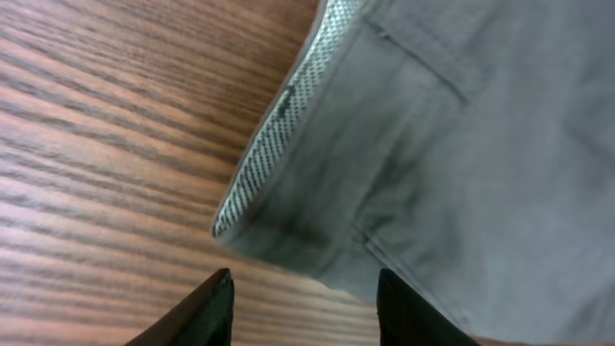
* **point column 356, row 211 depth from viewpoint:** 129mm
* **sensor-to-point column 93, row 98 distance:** 85mm
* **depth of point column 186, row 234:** 108mm
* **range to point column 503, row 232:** 171mm
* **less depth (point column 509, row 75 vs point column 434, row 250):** point column 509, row 75
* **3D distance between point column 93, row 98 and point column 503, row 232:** 194mm
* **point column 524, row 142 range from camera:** 152mm
